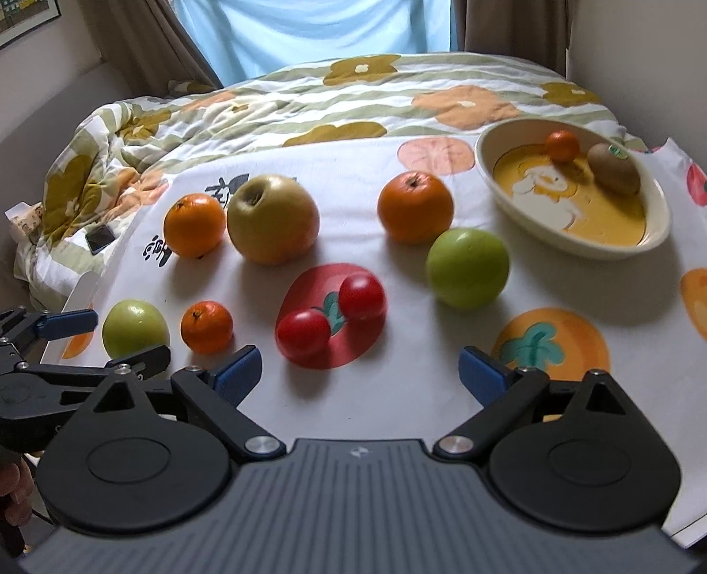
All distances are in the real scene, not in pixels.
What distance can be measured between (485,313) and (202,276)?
0.233 meters

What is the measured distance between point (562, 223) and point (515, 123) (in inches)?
5.27

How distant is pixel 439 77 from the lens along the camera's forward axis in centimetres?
91.0

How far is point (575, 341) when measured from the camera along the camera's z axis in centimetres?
18.2

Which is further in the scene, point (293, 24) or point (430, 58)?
point (293, 24)

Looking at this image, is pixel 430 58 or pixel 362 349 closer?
pixel 362 349

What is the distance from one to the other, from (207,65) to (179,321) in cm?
168.3

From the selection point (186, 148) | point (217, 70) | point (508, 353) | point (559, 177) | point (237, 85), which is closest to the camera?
point (508, 353)

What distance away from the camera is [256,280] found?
0.258 metres

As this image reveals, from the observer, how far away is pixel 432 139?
35.1 centimetres

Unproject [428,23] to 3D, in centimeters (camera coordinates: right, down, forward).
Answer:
(33.5, -118.1, 120.6)

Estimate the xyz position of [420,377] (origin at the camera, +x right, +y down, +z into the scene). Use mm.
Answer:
(38, 63, 190)

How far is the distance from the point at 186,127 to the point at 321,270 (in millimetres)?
1040

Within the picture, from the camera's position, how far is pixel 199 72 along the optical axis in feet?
4.351

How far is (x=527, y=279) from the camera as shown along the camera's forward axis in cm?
21.9

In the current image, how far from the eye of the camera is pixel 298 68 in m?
1.117

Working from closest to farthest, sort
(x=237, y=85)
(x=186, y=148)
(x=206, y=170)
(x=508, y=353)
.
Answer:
1. (x=508, y=353)
2. (x=206, y=170)
3. (x=186, y=148)
4. (x=237, y=85)

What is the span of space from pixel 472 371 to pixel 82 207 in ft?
3.616

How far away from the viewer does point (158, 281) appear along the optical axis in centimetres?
27.7

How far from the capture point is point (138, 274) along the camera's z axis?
0.287 meters

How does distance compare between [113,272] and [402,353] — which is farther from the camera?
[113,272]

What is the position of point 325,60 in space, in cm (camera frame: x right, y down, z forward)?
(-13.1, -87.5, 115.4)

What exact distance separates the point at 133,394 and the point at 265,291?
18.3 centimetres
